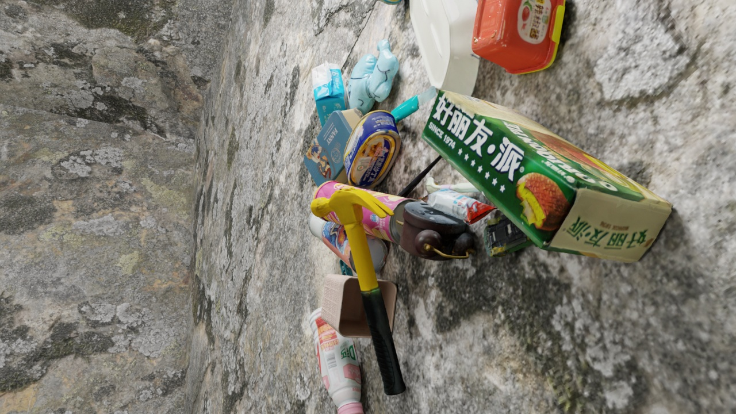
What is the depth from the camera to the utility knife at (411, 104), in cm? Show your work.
Edges: (393, 116), (437, 90)
True size across the view ≈ 7.8 cm
Size in pixels = √((437 - 393)² + (116 - 90)²) = 51 px
Focal length ≈ 530 px
Distance = focal length × true size / size in pixels = 530 × 7.8 / 51 = 81.1 cm
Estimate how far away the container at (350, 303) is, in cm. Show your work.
Edges: (321, 306), (396, 306)
True size across the view ≈ 12.1 cm
Size in pixels = 396 - 321 = 75 px
Distance = focal length × true size / size in pixels = 530 × 12.1 / 75 = 85.5 cm
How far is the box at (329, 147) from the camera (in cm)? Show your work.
Edges: (335, 110), (317, 186)
True size across the view ≈ 14.6 cm
Size in pixels = √((335 - 317)² + (186 - 110)²) = 78 px
Distance = focal length × true size / size in pixels = 530 × 14.6 / 78 = 99.2 cm
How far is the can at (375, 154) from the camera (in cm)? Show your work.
Edges: (390, 112), (355, 186)
True size across the view ≈ 13.6 cm
Size in pixels = √((390 - 355)² + (186 - 112)²) = 82 px
Distance = focal length × true size / size in pixels = 530 × 13.6 / 82 = 87.9 cm
